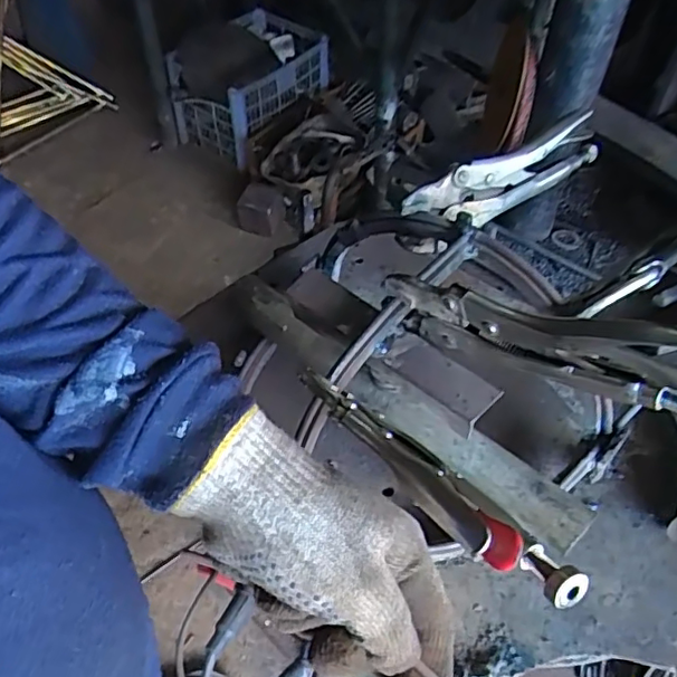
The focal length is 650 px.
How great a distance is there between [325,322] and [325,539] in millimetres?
165

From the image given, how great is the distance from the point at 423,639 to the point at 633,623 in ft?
0.497

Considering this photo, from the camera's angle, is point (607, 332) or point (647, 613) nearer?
point (607, 332)

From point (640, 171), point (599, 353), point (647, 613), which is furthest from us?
point (640, 171)

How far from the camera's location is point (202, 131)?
2.061 meters

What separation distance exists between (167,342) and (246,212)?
1608mm

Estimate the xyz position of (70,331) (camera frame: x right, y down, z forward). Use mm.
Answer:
(-113, -3, 271)

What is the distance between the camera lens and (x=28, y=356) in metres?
0.268

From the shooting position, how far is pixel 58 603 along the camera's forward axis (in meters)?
0.233

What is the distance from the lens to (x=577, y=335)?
302 millimetres

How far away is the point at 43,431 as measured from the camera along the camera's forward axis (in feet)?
0.901

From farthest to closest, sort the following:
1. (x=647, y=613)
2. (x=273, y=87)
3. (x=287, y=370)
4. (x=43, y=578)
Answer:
(x=273, y=87)
(x=287, y=370)
(x=647, y=613)
(x=43, y=578)

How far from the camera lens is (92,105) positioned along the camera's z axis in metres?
2.268

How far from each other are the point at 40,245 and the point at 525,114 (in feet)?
1.394

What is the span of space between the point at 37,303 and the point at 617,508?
36.5cm

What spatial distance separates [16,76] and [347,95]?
3.613 ft

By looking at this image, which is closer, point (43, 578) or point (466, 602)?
point (43, 578)

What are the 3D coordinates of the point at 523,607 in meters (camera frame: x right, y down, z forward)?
(0.108, 0.158, 0.370)

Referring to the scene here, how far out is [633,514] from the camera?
1.360 ft

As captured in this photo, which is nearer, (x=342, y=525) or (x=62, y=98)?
(x=342, y=525)

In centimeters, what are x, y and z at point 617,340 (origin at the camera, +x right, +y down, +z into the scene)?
(12.1, 0.2, 28.8)

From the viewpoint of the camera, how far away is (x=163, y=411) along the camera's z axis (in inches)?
10.51

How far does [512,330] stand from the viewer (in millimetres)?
332
